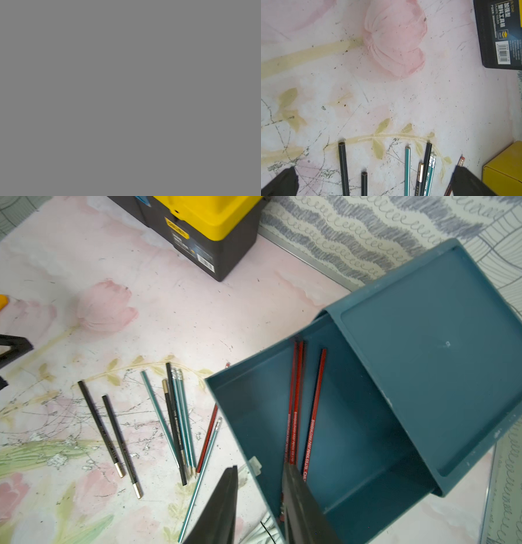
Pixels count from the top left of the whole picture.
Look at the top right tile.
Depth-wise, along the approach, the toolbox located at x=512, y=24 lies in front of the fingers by 0.215m.
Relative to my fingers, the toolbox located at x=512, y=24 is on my right.
